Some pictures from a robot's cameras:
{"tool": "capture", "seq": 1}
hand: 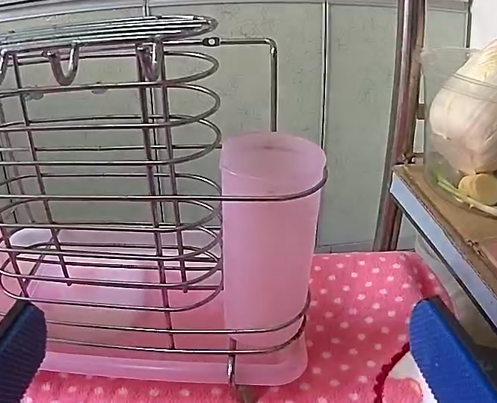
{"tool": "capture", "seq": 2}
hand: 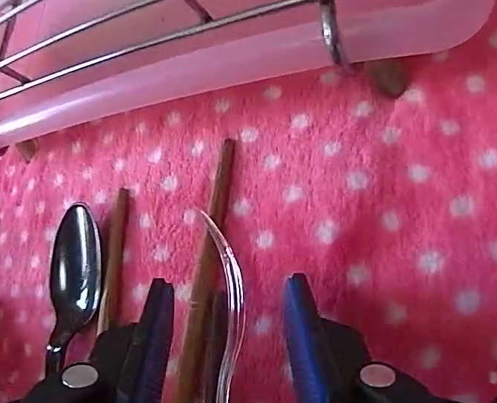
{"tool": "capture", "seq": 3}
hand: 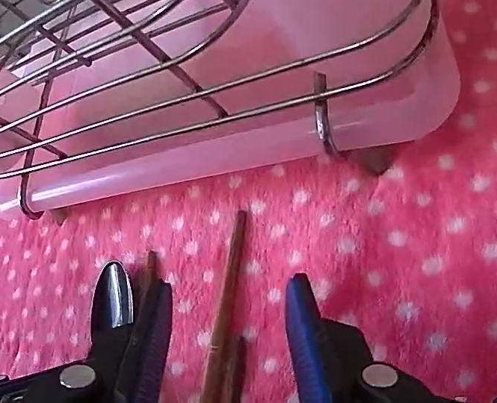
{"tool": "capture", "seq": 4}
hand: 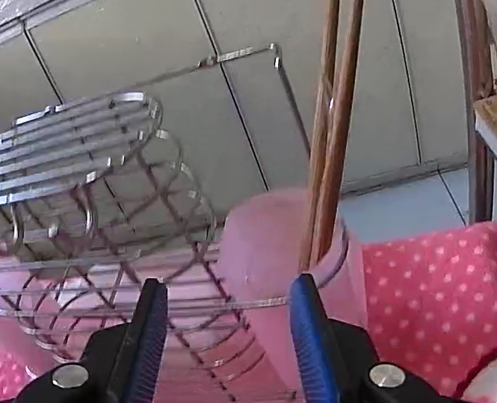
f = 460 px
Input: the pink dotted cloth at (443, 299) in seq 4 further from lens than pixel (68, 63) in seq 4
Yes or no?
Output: No
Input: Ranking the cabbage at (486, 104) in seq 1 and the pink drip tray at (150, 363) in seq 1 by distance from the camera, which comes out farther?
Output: cabbage
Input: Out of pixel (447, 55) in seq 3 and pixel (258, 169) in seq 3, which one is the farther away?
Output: pixel (258, 169) in seq 3
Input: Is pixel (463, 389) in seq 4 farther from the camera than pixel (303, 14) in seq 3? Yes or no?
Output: Yes
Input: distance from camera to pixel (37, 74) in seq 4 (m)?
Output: 0.973
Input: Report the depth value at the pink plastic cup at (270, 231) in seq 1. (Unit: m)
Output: 0.241
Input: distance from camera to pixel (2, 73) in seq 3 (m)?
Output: 0.223
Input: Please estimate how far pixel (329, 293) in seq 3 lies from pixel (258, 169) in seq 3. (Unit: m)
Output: 0.068
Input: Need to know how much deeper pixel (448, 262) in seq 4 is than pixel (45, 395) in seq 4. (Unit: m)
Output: 0.278
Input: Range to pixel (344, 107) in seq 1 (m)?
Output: 1.056
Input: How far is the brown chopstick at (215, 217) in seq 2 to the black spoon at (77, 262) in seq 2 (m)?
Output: 0.061
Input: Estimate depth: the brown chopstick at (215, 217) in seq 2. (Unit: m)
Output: 0.161
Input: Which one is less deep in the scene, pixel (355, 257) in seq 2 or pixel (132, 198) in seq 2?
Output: pixel (355, 257) in seq 2
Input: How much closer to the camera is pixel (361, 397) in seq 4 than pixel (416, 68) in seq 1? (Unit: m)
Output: 0.468
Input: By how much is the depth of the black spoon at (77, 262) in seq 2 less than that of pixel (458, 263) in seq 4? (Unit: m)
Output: 0.169
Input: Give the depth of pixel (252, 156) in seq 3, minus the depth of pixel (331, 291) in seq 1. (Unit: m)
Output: -0.217
